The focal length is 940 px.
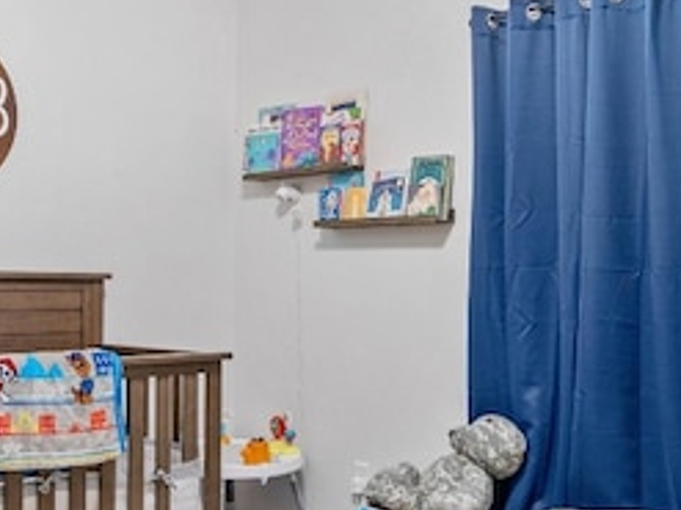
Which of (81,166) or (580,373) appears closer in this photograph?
(580,373)

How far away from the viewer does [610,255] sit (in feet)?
9.70

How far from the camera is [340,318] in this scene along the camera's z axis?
12.3 feet

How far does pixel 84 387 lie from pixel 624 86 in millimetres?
1820

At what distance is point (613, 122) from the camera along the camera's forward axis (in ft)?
9.79

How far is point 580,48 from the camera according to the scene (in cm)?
308

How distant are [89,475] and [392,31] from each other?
6.49ft

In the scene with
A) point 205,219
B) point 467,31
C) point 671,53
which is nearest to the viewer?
point 671,53

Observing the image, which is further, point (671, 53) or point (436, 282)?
point (436, 282)

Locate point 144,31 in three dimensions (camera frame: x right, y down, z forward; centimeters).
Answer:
(-81, -92, 384)

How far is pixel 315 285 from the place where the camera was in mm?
3844

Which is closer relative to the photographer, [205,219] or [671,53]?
[671,53]

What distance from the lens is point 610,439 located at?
2.93 meters

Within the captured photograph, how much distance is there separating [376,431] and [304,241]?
0.83 m

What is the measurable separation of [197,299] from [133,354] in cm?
82

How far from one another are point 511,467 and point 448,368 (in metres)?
0.45

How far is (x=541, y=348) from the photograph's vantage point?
3.13 meters

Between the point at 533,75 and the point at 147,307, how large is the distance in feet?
5.63

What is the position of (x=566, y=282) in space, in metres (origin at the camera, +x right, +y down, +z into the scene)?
(0.68, 0.09, 3.06)

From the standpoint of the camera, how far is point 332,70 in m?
3.83

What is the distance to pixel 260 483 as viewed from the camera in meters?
3.99

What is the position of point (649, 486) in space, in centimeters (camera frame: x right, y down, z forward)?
(87, 67, 286)

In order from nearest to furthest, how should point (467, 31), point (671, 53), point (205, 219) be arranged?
point (671, 53), point (467, 31), point (205, 219)
